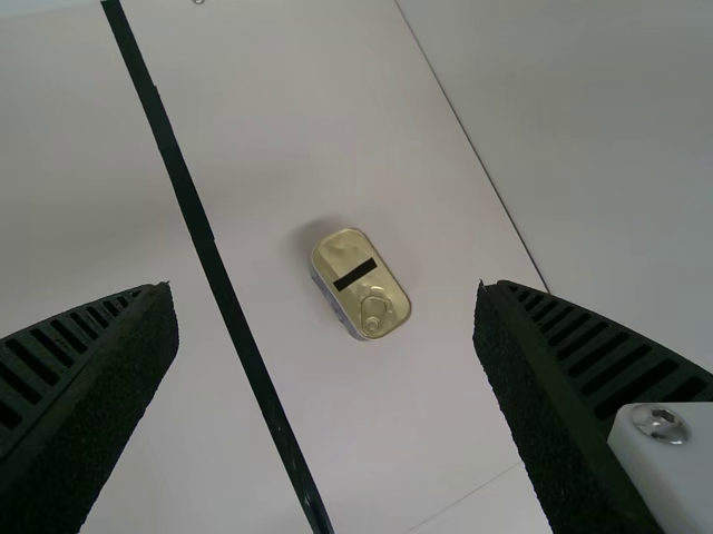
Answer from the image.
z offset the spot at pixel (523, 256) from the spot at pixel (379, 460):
8 centimetres.
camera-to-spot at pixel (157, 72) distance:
45 centimetres.
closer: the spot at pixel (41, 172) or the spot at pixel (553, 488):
The spot at pixel (553, 488).
